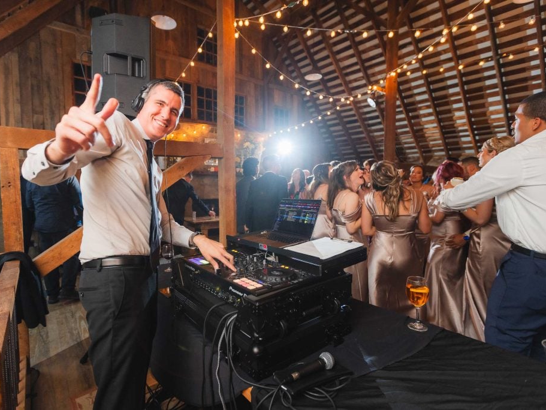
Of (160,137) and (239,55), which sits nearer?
(160,137)

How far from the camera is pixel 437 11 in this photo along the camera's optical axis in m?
7.28

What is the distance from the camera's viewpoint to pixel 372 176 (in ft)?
8.53

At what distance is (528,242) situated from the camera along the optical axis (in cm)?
164

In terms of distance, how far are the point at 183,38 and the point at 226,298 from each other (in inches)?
342

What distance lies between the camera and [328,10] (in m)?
8.62

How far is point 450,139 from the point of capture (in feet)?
31.5

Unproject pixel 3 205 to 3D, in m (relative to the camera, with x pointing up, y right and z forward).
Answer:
(0.00, -1.54, 1.63)

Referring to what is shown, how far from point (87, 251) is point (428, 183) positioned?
545 cm

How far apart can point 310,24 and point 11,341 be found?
1055 cm

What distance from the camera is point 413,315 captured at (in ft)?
9.33

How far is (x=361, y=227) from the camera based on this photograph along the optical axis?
2795 millimetres

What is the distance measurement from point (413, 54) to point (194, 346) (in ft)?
31.1

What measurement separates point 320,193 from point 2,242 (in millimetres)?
5992

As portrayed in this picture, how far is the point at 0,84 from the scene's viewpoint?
5.45 meters

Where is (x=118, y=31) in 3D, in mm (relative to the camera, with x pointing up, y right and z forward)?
(1192, -1066, 1995)

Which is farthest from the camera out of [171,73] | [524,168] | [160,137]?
[171,73]

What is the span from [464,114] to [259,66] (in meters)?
6.32

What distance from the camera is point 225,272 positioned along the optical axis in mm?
1171

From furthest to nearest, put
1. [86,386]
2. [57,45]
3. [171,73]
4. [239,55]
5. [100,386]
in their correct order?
[239,55]
[171,73]
[57,45]
[86,386]
[100,386]

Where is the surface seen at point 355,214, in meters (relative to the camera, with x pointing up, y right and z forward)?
(-0.09, 0.76, 2.79)

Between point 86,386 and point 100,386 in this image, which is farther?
point 86,386

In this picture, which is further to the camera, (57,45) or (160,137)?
(57,45)
